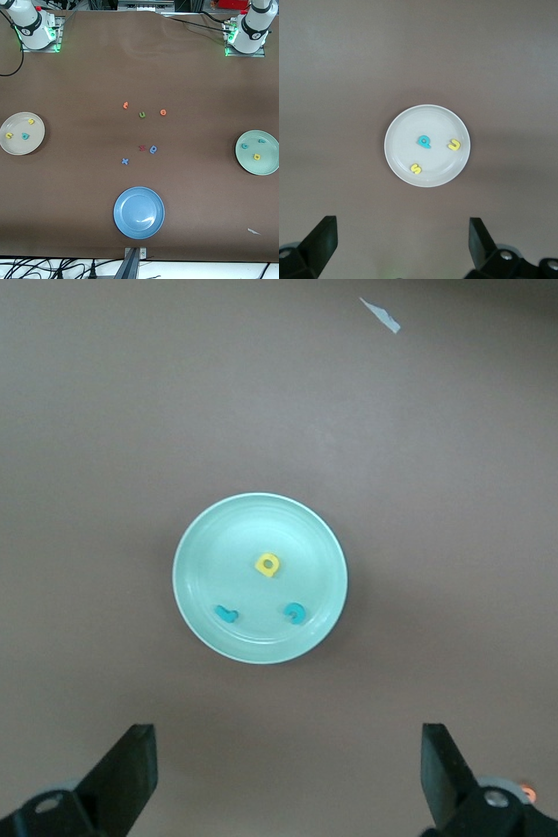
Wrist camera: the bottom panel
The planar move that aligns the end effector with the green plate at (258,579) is 6.1 cm left and 1.1 cm up.
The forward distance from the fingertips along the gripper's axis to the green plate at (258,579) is 36.7 cm.
